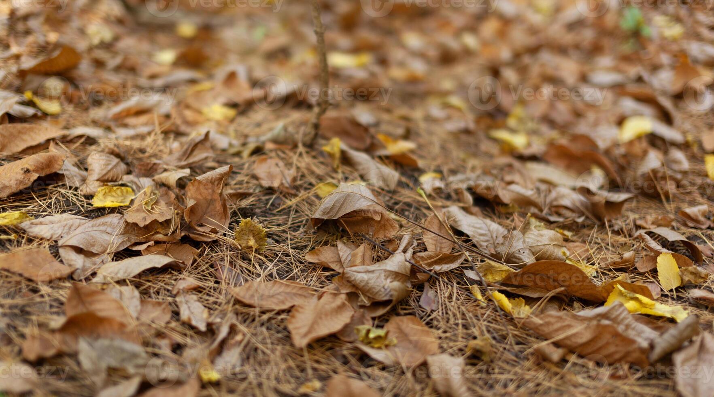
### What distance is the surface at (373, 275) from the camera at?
Around 35.3 cm

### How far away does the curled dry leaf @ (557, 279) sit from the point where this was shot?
Around 36.5 cm

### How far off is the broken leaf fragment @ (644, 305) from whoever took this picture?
Around 35.4 cm

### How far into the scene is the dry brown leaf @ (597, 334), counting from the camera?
Around 32.6 cm

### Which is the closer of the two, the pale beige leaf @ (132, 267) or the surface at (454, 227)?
The pale beige leaf @ (132, 267)

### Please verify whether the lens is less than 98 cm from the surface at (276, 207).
Yep

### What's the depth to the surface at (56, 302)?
Around 32.1 cm

